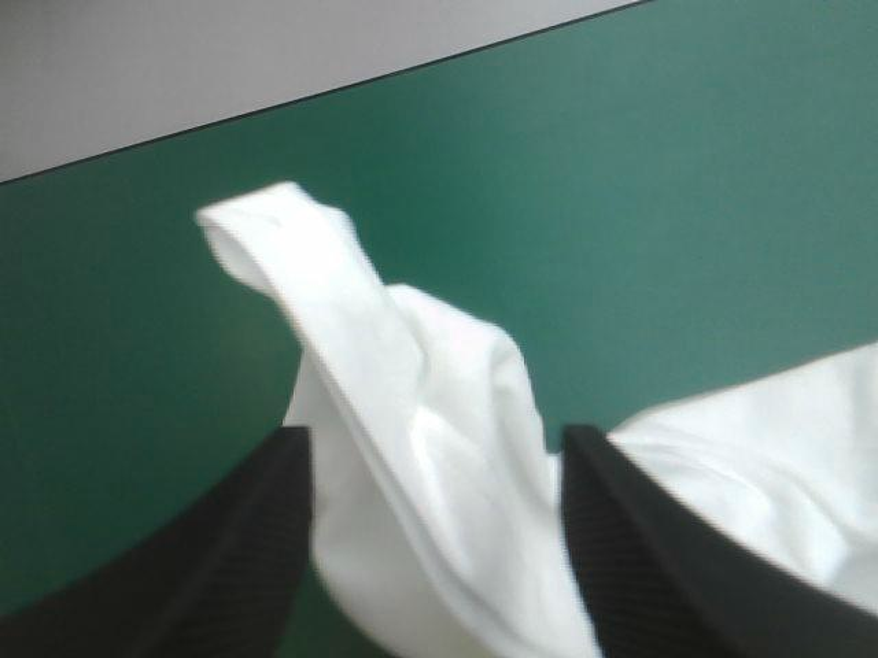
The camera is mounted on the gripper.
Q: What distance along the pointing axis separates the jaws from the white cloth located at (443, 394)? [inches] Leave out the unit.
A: 4
